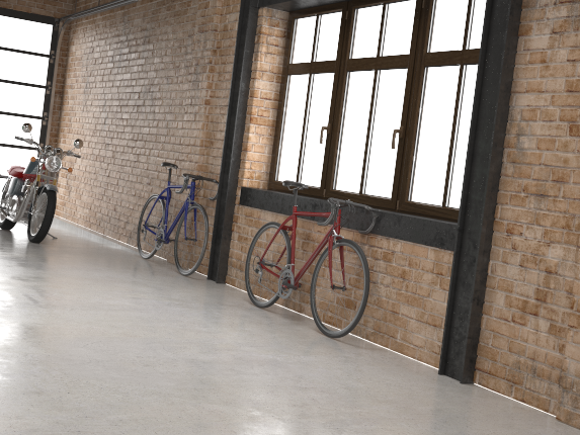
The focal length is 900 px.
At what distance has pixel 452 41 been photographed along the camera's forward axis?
6.20 metres

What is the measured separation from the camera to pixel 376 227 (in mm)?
6326

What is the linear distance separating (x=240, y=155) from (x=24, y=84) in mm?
6404

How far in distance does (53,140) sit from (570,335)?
412 inches

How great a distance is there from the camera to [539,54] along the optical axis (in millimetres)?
5112

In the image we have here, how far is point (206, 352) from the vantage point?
5.30 m

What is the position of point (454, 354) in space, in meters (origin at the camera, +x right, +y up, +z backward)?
(0.99, -0.83, -5.45)

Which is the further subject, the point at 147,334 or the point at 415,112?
the point at 415,112

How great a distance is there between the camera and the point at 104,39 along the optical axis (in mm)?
12030

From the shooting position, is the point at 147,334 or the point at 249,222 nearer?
the point at 147,334

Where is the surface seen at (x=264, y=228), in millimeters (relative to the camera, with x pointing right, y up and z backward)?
(-207, -85, -7309)

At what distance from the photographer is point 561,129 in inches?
194

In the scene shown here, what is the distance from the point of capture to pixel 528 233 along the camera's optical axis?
16.7ft

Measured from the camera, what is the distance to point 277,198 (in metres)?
7.56

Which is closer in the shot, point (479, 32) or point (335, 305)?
point (479, 32)

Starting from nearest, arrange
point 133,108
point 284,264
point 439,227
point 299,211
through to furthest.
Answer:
point 439,227 → point 299,211 → point 284,264 → point 133,108

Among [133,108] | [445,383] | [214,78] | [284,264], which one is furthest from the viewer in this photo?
[133,108]

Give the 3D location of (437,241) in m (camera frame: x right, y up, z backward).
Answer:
(0.94, -0.15, -5.74)

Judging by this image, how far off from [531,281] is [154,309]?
2785mm

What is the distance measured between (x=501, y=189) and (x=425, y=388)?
4.08 ft

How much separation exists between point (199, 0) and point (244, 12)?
110cm

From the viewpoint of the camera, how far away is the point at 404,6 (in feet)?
22.0

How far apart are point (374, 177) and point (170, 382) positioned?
291 centimetres
